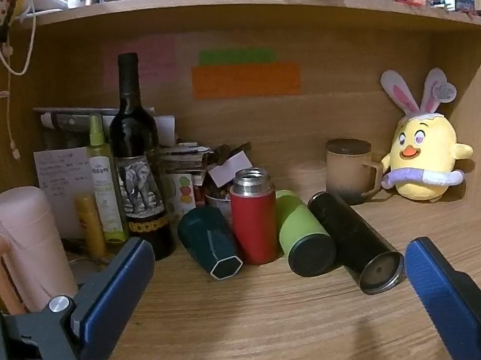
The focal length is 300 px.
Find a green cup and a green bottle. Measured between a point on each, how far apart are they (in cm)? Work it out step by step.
Green cup: at (308, 247), depth ≈ 36.0 cm
Green bottle: at (101, 161), depth ≈ 37.7 cm
Gap in the image plane ≈ 30.9 cm
Depth gap = 37.7 − 36.0 = 1.7 cm
Distance = √(gap in the image plane² + depth gap²) = √(30.9² + 1.7²) = 30.9 cm
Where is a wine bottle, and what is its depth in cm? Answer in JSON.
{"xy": [133, 130], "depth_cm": 36.1}
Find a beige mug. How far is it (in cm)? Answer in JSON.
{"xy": [349, 163], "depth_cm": 55.0}
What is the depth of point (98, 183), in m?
0.382
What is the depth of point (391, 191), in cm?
63.2
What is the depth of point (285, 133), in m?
0.603
